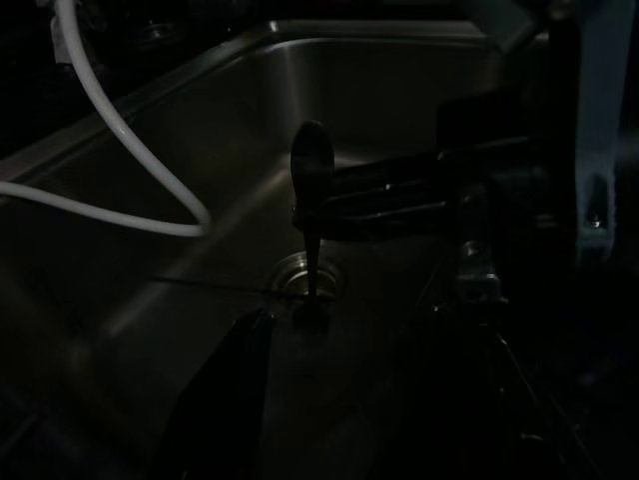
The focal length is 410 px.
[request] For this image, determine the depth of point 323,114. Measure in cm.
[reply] The camera is 56.1 centimeters from point 323,114.
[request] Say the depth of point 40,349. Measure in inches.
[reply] It's roughly 13.4 inches from the lens.
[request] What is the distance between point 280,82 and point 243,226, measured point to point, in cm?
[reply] Approximately 19.4 centimeters.
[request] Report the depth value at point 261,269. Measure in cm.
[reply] Roughly 46.7 centimeters from the viewpoint.
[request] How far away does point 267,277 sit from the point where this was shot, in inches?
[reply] Around 18.1 inches.
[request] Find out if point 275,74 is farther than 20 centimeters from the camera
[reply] yes
